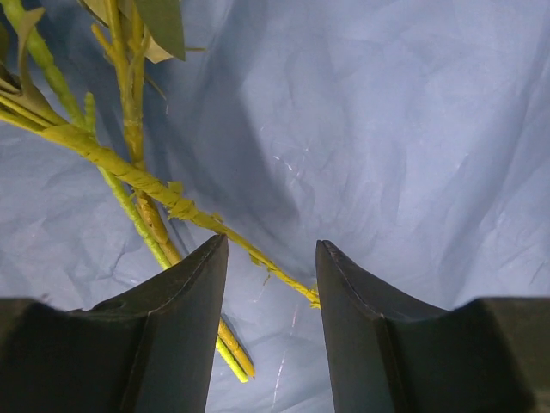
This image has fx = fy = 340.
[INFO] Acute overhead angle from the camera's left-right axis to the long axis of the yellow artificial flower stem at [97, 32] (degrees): 64°
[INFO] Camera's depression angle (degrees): 62°
